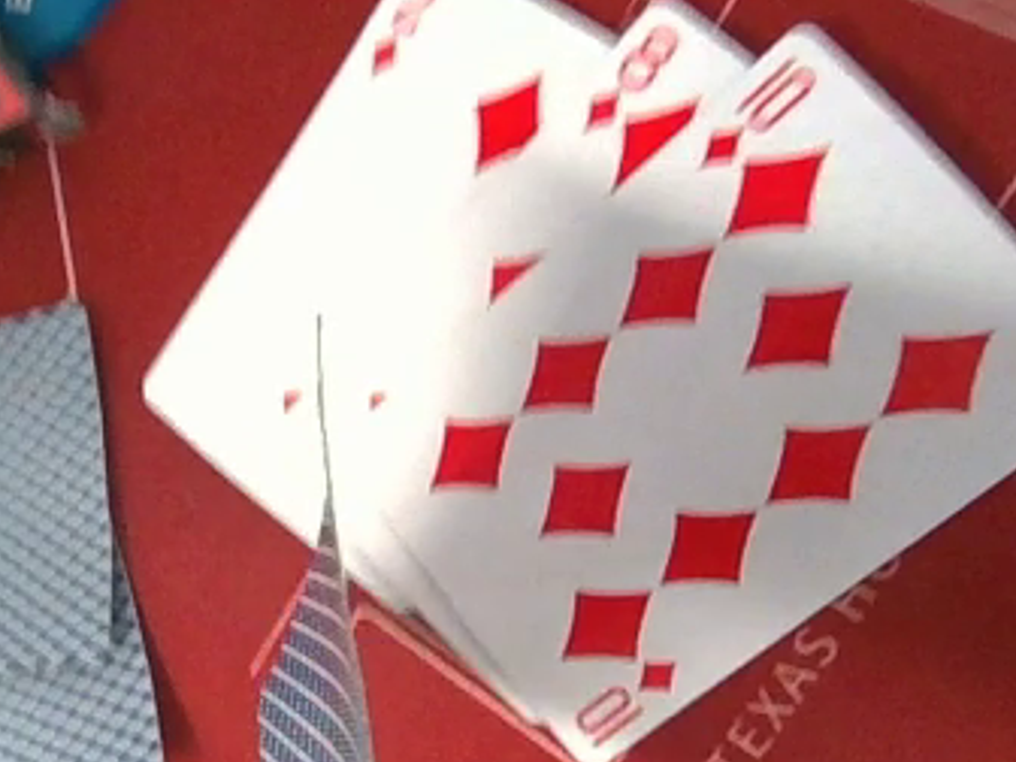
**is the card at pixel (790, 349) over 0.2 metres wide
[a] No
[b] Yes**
a

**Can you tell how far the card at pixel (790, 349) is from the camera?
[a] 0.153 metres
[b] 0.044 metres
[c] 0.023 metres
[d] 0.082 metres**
a

